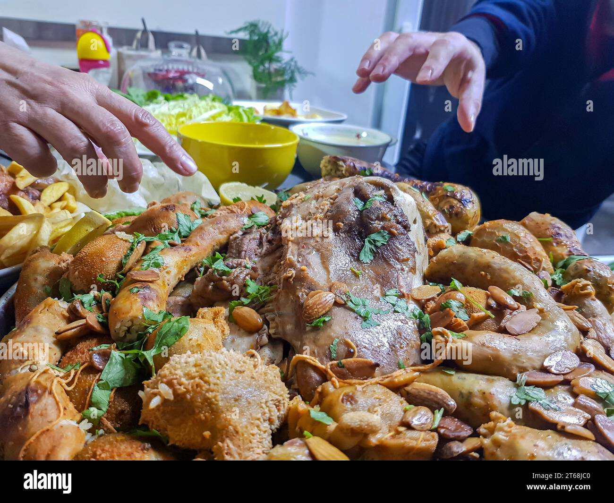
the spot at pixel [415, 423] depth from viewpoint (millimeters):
519
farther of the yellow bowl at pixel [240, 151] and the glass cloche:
glass cloche
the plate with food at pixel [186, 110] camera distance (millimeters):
1174
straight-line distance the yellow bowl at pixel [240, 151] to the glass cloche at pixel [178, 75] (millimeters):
547
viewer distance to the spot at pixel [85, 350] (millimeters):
563
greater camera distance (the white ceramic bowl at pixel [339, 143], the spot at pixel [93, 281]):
white ceramic bowl at pixel [339, 143]
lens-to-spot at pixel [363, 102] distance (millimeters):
1767
